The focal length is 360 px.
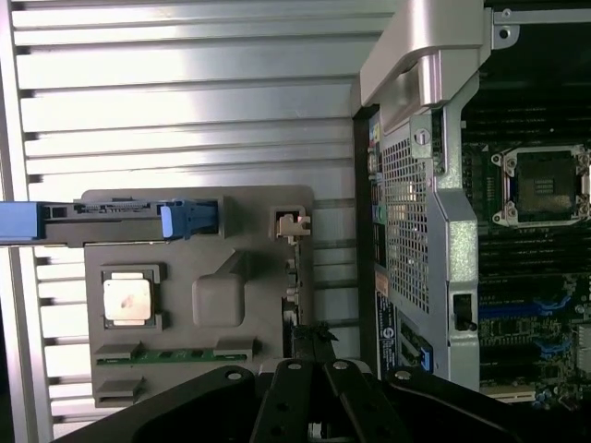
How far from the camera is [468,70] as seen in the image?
18.7 centimetres

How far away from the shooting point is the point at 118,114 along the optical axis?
13.67 inches

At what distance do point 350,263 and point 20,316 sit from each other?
0.33 meters

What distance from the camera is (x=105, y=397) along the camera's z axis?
13.22 inches

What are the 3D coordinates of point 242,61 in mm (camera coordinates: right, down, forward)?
(-50, -157, 345)

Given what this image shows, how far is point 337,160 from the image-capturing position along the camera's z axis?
35.3cm

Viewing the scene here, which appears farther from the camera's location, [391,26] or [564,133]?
[564,133]

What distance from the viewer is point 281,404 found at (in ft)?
0.28

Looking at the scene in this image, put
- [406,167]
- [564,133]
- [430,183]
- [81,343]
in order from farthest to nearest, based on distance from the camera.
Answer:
1. [81,343]
2. [564,133]
3. [406,167]
4. [430,183]

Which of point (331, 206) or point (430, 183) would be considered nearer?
point (430, 183)

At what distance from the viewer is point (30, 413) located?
0.36 metres

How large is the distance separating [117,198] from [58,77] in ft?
0.44

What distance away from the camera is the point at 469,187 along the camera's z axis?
1.108 ft

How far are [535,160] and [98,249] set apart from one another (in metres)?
0.42

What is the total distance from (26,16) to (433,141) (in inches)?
15.47

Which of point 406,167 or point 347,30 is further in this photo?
point 347,30

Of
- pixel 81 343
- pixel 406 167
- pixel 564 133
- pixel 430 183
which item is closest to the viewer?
pixel 430 183

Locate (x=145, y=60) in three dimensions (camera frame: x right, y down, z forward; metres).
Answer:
(-0.143, -0.158, 0.344)

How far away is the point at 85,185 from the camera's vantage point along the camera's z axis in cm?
35.1

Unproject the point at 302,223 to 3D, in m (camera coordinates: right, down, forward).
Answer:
(0.005, -0.001, 0.230)

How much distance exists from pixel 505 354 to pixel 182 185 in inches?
13.91

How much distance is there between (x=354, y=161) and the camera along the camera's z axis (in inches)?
13.25

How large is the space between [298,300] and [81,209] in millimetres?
156
